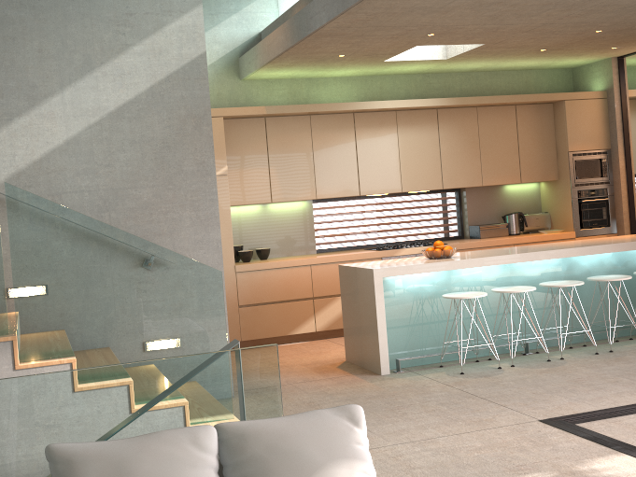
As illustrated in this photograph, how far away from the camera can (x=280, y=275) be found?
8.86m

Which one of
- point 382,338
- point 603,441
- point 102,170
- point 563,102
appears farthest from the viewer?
point 563,102

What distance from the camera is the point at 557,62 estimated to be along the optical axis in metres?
10.1

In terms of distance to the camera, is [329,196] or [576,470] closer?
[576,470]

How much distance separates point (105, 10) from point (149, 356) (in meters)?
2.80

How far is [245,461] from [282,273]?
6479 mm

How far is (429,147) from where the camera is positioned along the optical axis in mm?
9693

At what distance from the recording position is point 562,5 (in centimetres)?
688

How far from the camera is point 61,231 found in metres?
4.86

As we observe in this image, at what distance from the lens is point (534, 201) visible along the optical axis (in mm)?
10638

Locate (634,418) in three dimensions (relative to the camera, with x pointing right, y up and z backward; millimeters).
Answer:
(1985, -1132, -5387)

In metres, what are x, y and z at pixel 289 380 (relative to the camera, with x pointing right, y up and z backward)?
(-0.24, -1.21, -7.08)

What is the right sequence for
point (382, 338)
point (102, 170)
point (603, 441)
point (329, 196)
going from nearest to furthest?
point (603, 441), point (102, 170), point (382, 338), point (329, 196)

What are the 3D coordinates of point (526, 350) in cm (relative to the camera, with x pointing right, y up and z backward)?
(185, -100, -756)

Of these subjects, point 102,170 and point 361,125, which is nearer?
point 102,170

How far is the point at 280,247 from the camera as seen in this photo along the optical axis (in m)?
9.51

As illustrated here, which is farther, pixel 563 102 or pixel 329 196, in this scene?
pixel 563 102

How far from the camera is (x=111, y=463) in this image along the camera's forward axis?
2253 mm

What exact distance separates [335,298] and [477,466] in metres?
4.58

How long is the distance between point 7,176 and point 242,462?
4.29m

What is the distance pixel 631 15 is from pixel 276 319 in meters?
4.53

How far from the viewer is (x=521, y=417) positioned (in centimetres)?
549

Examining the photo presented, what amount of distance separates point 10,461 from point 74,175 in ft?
12.0
